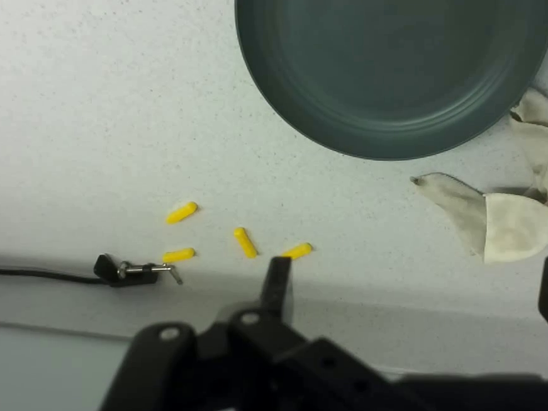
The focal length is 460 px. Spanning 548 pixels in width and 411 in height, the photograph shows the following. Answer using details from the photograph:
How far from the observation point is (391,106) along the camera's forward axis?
1.443 feet

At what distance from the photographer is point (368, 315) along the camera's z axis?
671mm

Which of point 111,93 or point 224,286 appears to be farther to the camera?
point 224,286

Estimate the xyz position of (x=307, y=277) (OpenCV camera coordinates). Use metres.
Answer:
(0.050, 0.107, 0.682)

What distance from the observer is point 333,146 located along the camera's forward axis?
455 millimetres

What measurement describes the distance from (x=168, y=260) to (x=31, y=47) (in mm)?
345

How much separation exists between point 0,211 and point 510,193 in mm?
732

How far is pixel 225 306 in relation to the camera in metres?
0.727

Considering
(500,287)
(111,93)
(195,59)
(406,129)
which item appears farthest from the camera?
(500,287)

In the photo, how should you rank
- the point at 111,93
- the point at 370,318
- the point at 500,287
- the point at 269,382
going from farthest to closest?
the point at 370,318
the point at 500,287
the point at 111,93
the point at 269,382

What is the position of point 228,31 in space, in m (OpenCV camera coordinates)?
(-0.042, -0.165, 0.448)

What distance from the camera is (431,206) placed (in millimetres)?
529

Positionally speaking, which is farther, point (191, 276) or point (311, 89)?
point (191, 276)

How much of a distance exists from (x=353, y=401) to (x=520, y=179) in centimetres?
47.0

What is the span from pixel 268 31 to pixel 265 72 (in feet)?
0.116

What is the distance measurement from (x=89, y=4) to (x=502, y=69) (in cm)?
38.9

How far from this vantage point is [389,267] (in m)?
0.623

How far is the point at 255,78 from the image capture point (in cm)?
42.7

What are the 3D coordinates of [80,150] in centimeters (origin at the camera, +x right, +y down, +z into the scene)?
(-24.4, -7.0, 61.9)

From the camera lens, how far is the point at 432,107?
0.427m

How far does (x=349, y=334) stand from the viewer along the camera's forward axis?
0.657 meters

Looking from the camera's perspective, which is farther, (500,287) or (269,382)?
(500,287)

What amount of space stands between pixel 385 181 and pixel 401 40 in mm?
171
